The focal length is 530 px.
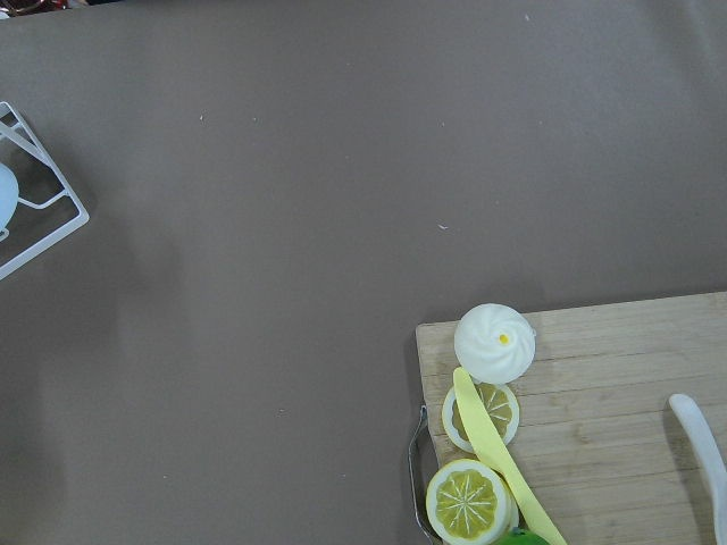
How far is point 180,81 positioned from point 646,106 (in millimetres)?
422

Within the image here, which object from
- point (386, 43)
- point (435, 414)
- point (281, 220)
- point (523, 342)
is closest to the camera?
point (523, 342)

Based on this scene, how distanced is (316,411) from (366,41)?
1.095 ft

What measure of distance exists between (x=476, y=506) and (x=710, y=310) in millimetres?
246

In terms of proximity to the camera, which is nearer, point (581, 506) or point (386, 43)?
point (581, 506)

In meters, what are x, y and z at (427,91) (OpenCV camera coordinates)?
(0.057, -0.166, 0.477)

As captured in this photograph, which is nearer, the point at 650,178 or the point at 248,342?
the point at 248,342

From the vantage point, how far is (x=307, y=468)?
1.339 feet

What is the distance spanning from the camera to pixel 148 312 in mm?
434

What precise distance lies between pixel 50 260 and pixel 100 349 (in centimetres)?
8.9

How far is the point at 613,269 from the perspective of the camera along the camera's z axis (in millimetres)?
444

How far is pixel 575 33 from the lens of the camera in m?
0.489

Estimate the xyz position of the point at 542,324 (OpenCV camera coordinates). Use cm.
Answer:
(14.1, 3.9, 41.9)

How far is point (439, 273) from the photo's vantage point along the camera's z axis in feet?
1.449

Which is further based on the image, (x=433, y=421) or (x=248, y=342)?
(x=248, y=342)

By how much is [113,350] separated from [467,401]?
284mm

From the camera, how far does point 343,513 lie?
15.80 inches

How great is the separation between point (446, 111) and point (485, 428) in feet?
0.895

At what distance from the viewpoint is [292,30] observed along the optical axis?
49.0 centimetres

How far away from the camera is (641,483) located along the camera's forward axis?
39.5cm

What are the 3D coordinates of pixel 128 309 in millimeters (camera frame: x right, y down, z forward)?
(-193, 28, 434)

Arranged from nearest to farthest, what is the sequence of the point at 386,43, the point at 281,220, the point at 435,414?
the point at 435,414 < the point at 281,220 < the point at 386,43

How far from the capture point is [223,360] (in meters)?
0.426
